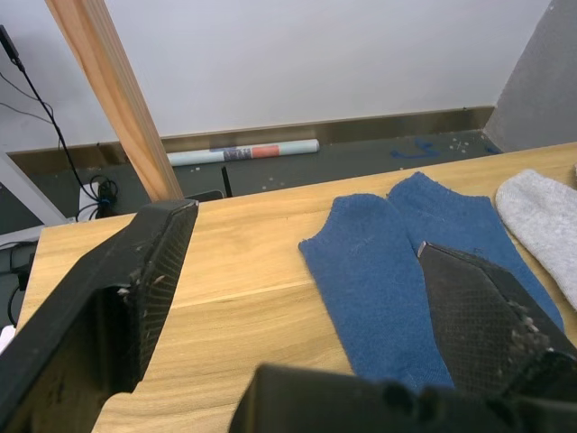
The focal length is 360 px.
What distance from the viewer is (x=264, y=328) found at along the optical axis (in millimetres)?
290

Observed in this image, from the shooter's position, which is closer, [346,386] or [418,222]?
[346,386]

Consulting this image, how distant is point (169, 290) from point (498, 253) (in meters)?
0.291

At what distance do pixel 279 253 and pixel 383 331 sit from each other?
0.115 metres

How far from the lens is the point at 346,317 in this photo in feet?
0.930

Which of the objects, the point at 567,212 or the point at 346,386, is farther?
the point at 567,212

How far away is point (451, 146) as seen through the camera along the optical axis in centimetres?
121.3

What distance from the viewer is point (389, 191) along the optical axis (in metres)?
0.347

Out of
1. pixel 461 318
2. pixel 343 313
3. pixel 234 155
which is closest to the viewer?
pixel 461 318

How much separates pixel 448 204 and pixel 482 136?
1072 millimetres

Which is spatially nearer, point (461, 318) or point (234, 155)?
point (461, 318)

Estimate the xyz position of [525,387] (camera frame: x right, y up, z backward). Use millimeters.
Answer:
(44, -32, -64)

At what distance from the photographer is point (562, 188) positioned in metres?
0.309

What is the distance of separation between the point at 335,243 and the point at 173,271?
25.3 cm

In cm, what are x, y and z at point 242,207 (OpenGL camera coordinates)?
(-4.6, 0.7, -36.3)

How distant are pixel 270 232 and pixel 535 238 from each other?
230mm

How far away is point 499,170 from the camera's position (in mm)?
339

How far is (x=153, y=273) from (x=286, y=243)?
0.891 ft

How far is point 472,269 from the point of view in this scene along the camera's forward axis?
79 millimetres

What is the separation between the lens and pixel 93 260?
0.065 metres

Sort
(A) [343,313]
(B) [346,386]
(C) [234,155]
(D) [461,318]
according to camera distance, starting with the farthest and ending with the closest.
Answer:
(C) [234,155] → (A) [343,313] → (D) [461,318] → (B) [346,386]

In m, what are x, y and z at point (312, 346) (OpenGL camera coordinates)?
(0.020, -0.104, -0.278)

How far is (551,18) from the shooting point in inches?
38.94
